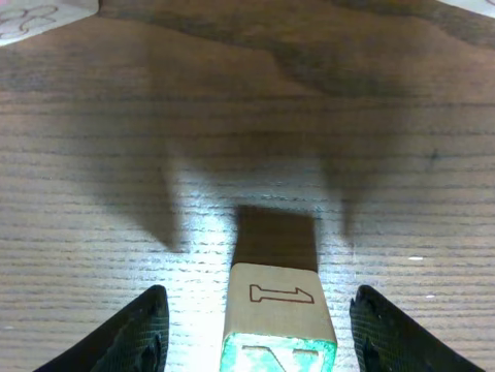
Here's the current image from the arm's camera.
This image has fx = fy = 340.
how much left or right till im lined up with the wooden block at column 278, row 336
Right: 0.7 cm.
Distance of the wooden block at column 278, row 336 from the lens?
8.6 cm.
